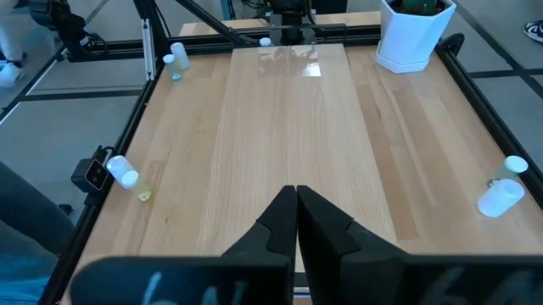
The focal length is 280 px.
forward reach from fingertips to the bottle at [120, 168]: 32.0 cm
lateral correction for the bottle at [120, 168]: left
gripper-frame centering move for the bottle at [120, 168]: left 26.2 cm; down 13.0 cm
